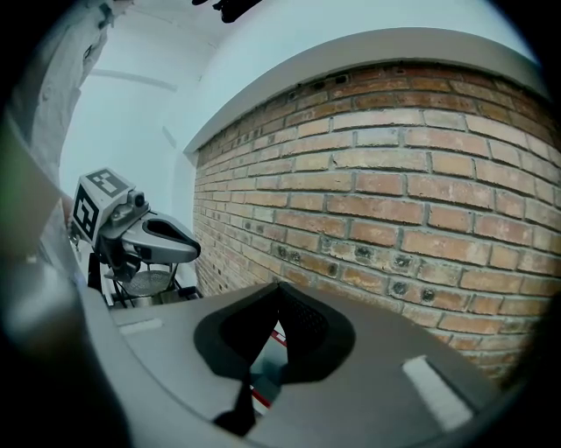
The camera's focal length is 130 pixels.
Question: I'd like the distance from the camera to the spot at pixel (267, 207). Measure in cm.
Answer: ~49.5 centimeters

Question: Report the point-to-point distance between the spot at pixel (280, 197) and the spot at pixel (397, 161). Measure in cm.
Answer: ~35.2 centimeters

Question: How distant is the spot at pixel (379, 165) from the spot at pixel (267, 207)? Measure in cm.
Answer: ~37.8 centimeters

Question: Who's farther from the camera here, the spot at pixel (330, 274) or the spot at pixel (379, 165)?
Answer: the spot at pixel (330, 274)

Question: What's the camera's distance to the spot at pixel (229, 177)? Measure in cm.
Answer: ~67.4 centimeters

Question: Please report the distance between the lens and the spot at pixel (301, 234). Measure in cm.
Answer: ~39.7 centimeters

